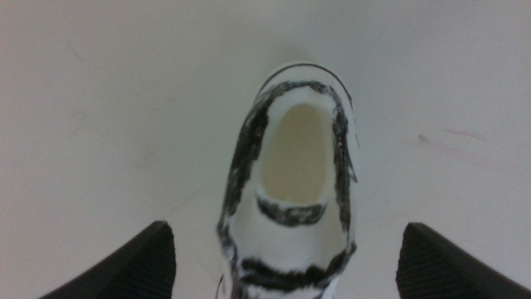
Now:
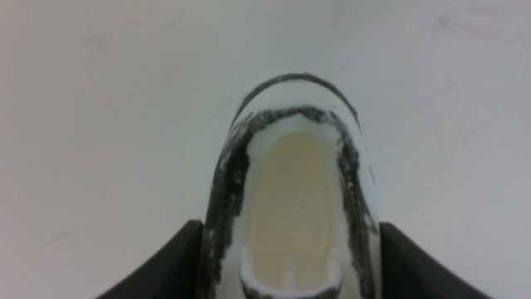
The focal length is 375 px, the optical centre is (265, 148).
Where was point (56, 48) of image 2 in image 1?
[22, 119]
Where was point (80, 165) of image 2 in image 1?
[33, 238]
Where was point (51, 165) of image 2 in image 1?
[4, 234]
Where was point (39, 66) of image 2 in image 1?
[3, 134]
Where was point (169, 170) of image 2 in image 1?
hidden
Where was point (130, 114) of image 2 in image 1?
[88, 194]
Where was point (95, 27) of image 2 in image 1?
[63, 104]
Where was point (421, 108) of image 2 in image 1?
[380, 227]
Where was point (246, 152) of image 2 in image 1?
moved
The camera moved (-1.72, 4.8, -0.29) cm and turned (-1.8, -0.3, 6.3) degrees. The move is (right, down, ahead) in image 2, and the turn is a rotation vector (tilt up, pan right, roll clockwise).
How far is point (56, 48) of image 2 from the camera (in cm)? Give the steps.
Match in image 1: (22, 119)
Lens distortion: small
Without the rotation = (22, 119) rotated by (1.8, 0.3, -6.3) degrees = (22, 134)
Disparity in y = 134 − 48 = 86 px
Pixels from centre = 134 − 148 = -14 px
Depth = (focal length × move down − pixels from centre × move ahead) / disparity = (375 × 4.8 − (-14) × (-0.29)) / 86 = (1800 − 4.06) / 86 = 1795.94 / 86 = 20.9 cm
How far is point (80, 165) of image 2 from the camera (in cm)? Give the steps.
Match in image 1: (33, 238)
Lens distortion: small
Without the rotation = (33, 238) rotated by (1.8, 0.3, -6.3) degrees = (48, 250)
Disparity in y = 250 − 165 = 85 px
Pixels from centre = 250 − 148 = 102 px
Depth = (focal length × move down − pixels from centre × move ahead) / disparity = (375 × 4.8 − 102 × (-0.29)) / 85 = (1800 − (-29.58)) / 85 = 1829.58 / 85 = 21.5 cm
